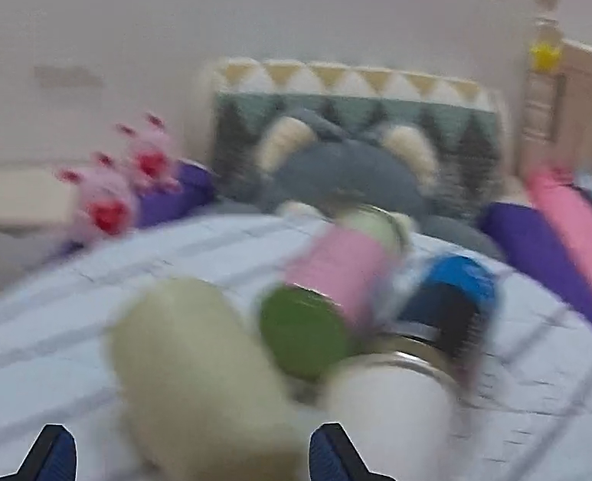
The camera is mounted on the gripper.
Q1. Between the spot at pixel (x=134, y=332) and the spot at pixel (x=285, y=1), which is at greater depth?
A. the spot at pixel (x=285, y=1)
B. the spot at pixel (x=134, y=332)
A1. A

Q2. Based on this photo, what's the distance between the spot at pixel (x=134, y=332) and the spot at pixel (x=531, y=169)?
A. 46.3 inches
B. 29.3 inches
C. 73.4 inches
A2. A

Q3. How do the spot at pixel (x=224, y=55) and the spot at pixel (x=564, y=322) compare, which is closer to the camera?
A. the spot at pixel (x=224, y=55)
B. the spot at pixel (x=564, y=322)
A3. B

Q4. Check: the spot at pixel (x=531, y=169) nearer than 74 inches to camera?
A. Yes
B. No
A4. A

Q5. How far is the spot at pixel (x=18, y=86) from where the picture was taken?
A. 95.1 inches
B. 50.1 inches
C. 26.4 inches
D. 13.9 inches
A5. B

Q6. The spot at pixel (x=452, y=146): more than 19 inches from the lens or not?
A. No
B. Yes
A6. B

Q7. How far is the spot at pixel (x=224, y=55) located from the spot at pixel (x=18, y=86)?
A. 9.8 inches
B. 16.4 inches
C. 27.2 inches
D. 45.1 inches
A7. C

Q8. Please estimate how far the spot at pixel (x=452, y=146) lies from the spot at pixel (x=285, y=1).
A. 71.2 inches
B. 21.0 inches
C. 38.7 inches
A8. B

